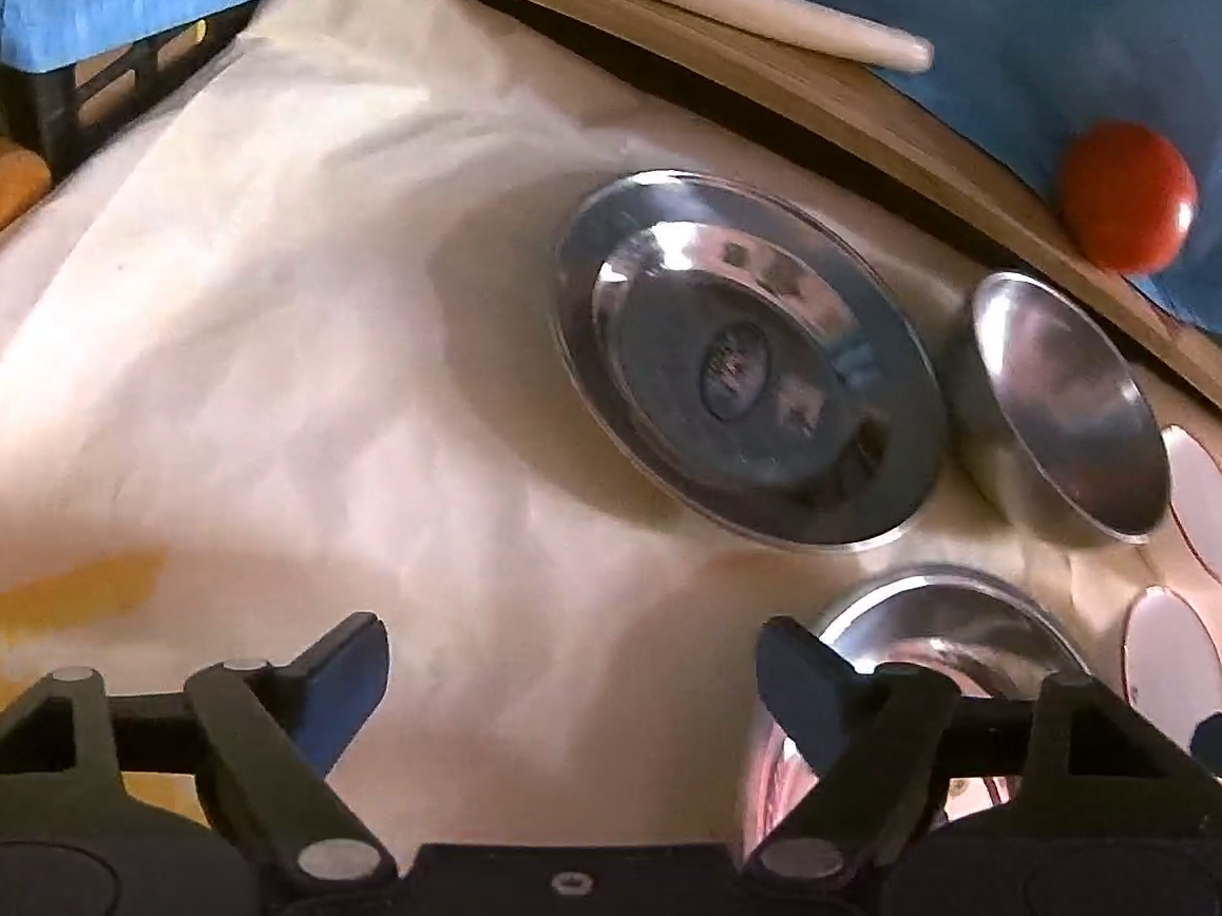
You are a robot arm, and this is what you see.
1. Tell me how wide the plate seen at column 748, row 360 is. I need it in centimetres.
roughly 15.7 cm
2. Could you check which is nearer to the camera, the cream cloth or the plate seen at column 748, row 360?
the cream cloth
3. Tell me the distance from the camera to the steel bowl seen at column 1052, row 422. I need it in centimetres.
roughly 29.8 cm
